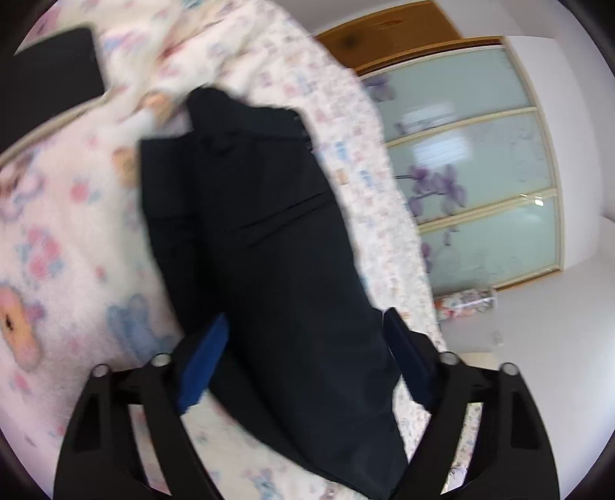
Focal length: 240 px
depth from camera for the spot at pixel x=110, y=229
7.2 centimeters

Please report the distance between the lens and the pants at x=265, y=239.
14.6 centimeters

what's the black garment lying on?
it's lying on a light fabric with a colorful print.

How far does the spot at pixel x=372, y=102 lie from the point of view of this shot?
183.1 centimeters

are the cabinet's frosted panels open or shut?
shut

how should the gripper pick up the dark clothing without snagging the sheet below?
pinch just the top layer gently

